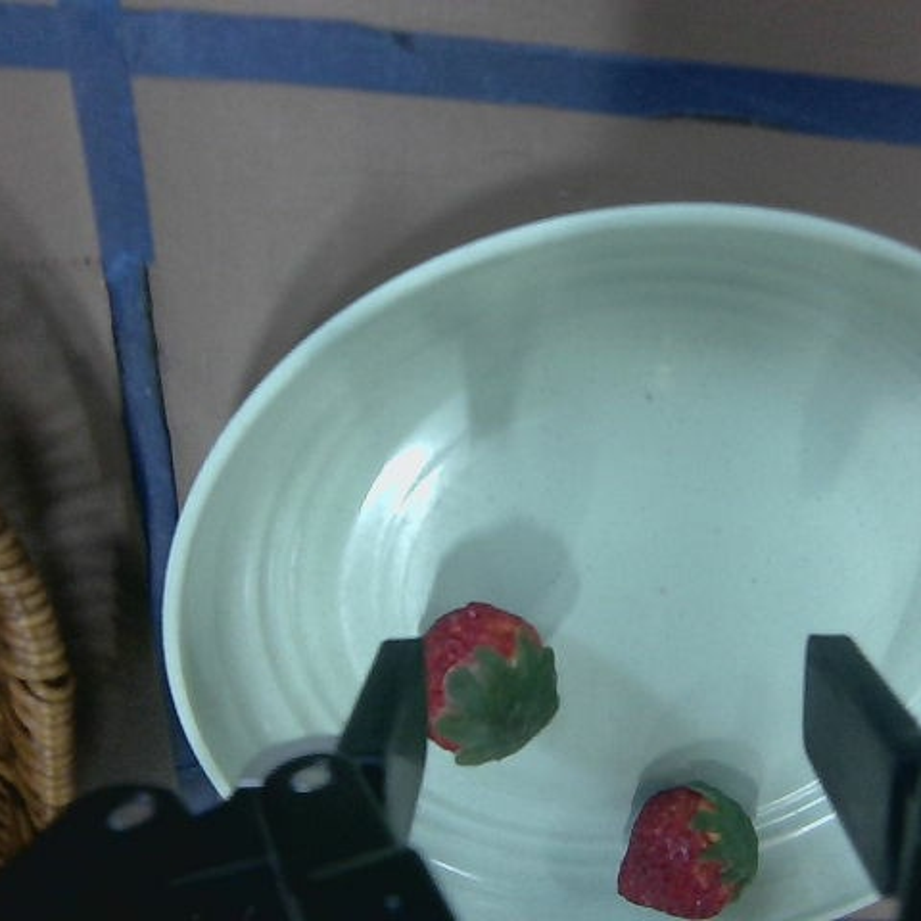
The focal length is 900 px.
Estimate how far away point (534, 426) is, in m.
0.176
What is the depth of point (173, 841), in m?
0.099
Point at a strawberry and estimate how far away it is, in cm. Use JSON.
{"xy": [492, 682], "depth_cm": 18.6}
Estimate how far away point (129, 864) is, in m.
0.092
